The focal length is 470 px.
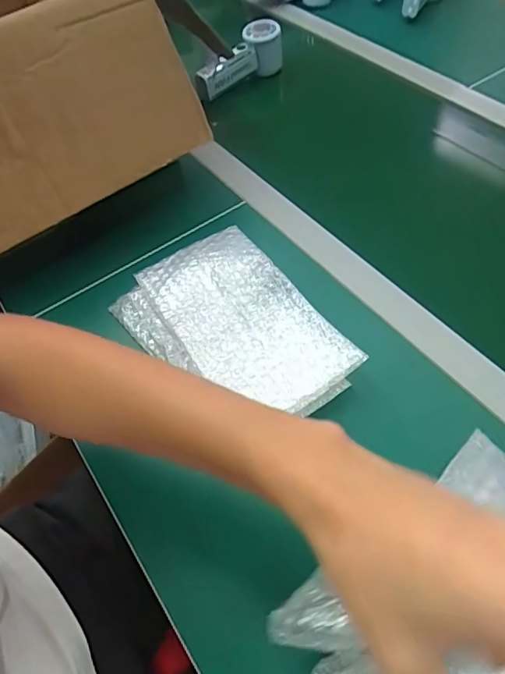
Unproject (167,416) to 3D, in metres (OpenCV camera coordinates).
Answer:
(-0.047, 0.044, 0.259)

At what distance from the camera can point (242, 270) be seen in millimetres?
453

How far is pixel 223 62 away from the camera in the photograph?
0.655 meters

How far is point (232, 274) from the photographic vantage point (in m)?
0.453

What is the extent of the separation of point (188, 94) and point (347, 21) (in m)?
0.513

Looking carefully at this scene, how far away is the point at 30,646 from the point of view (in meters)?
0.350

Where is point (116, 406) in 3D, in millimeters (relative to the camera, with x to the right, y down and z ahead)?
(-82, 42, 282)

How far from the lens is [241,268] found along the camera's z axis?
45.4 centimetres

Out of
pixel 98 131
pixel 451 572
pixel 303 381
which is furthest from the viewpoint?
pixel 98 131

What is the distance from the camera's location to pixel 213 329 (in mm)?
428

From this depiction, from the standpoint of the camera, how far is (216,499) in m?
0.414

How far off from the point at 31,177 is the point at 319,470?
0.395 meters

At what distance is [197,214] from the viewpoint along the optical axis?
0.554m

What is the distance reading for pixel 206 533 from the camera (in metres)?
0.405

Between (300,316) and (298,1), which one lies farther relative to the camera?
(298,1)

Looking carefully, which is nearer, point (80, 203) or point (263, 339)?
point (263, 339)

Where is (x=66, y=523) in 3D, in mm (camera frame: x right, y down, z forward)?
(-172, 173, 433)

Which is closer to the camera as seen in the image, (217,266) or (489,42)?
(217,266)

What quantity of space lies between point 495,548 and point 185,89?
0.479 metres

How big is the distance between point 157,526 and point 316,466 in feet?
0.769

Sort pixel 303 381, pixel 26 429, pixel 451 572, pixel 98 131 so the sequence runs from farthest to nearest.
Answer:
pixel 26 429
pixel 98 131
pixel 303 381
pixel 451 572

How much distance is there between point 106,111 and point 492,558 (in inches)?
18.11

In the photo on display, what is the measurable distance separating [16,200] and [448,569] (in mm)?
460
